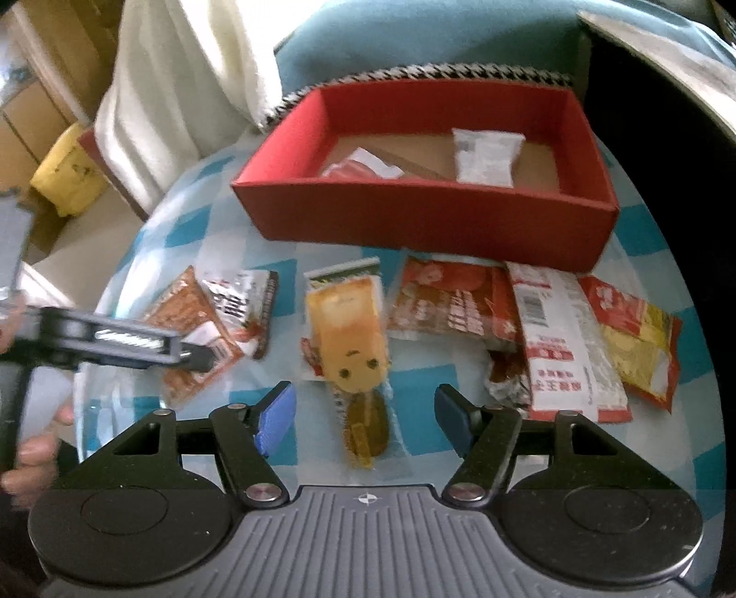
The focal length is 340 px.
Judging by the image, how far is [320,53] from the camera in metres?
0.291

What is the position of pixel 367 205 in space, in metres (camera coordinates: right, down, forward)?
(0.000, -0.072, 0.228)

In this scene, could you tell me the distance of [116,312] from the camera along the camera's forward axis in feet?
0.982

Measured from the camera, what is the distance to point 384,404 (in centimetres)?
19.4

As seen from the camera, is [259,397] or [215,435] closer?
[215,435]

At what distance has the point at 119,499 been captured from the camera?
0.143 ft

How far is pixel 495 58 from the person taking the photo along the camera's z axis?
277 millimetres

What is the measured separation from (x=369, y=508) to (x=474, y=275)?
0.196m

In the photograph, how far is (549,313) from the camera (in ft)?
0.595

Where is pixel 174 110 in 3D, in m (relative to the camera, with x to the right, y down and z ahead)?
(-0.264, -0.272, 0.352)

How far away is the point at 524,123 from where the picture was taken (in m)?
0.290

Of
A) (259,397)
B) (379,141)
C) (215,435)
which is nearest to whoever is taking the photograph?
(215,435)

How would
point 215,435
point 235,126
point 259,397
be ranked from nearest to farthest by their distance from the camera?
1. point 215,435
2. point 259,397
3. point 235,126

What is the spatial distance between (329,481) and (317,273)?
14.7 cm

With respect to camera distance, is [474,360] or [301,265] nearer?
[474,360]

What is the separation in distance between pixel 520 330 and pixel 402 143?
251 mm

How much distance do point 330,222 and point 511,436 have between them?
21.7cm

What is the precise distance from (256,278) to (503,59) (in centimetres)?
34.0

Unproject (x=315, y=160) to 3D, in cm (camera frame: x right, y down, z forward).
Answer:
(-5.7, -16.1, 34.3)

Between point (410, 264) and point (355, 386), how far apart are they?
98mm

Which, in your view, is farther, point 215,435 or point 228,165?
point 228,165

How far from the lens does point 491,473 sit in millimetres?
60

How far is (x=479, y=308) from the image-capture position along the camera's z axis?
20.1cm
